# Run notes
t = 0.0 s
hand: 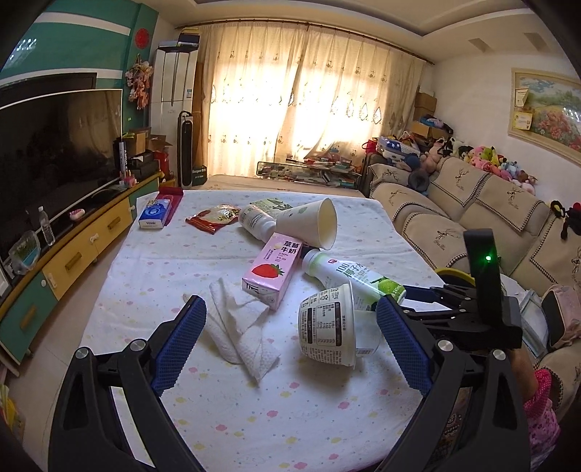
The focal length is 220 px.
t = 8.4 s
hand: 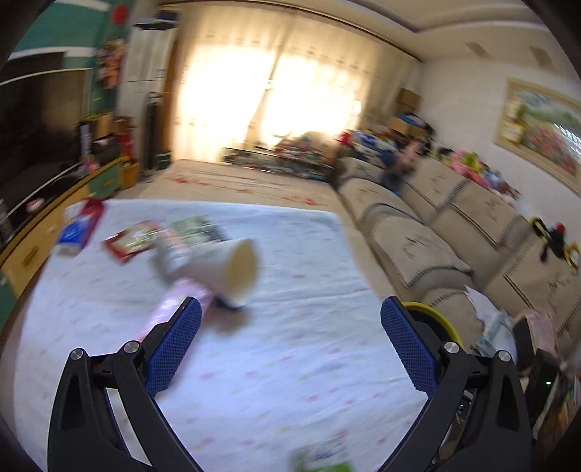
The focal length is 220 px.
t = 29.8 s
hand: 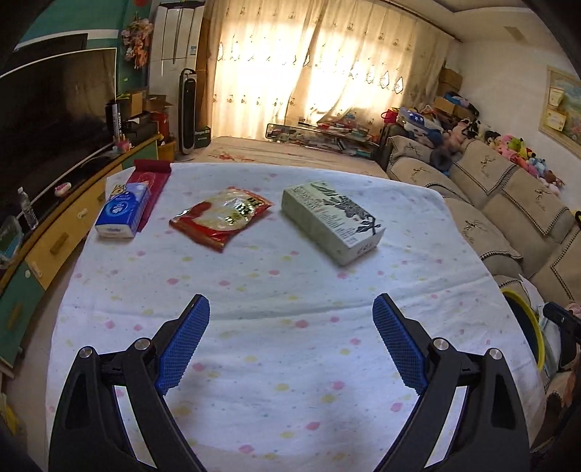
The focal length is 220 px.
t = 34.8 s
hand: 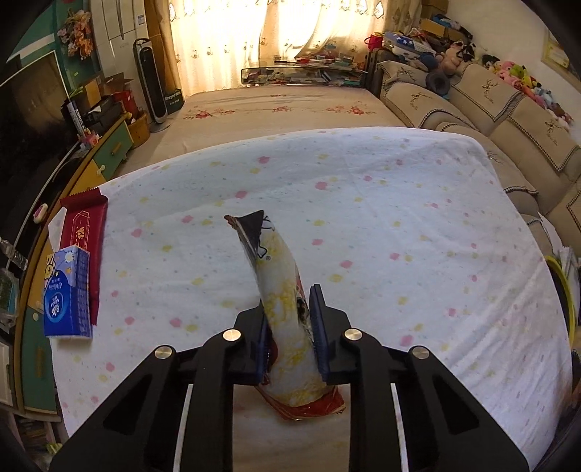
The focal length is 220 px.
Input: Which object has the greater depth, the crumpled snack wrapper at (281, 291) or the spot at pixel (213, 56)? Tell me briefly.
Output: Looks like the spot at pixel (213, 56).
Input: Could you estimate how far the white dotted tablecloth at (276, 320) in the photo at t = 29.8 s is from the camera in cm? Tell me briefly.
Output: Roughly 17.6 centimetres.
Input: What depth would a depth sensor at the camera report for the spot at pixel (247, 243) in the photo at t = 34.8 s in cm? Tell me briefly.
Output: Maybe 9.8 centimetres.
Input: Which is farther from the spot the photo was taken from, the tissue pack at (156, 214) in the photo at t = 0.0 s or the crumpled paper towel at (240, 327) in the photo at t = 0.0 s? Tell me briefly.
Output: The tissue pack, it's more distant.
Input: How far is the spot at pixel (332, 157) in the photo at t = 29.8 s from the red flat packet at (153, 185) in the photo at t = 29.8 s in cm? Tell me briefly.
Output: Around 209.6 centimetres.
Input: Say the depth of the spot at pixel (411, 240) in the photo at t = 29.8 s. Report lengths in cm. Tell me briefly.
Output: 29.4 centimetres, roughly.
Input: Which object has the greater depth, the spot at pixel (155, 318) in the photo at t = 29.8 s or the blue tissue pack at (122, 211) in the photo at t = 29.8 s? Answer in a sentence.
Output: The blue tissue pack at (122, 211) in the photo at t = 29.8 s is the farther one.
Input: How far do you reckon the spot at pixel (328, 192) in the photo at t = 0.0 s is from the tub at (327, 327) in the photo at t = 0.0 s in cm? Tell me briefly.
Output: I get 229.5 centimetres.
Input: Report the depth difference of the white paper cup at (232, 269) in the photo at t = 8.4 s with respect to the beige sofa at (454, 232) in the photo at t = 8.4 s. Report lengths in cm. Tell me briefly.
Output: I'd say -110.1 centimetres.
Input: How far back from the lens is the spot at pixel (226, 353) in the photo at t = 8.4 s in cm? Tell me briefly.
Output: Roughly 22.8 centimetres.
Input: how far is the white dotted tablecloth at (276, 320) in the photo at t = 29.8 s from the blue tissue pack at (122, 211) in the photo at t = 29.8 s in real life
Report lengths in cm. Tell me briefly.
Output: Just about 20.5 centimetres.
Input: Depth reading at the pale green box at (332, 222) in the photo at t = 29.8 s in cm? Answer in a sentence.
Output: The camera is 23.9 centimetres from the pale green box at (332, 222) in the photo at t = 29.8 s.
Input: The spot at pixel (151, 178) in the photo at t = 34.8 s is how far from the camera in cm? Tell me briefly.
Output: About 17.5 centimetres from the camera.
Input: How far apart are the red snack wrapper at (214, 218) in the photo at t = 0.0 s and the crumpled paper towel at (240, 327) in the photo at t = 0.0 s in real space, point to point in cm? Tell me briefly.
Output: It's about 26.7 centimetres.
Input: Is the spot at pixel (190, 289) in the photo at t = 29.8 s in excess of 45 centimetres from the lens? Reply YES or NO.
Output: NO
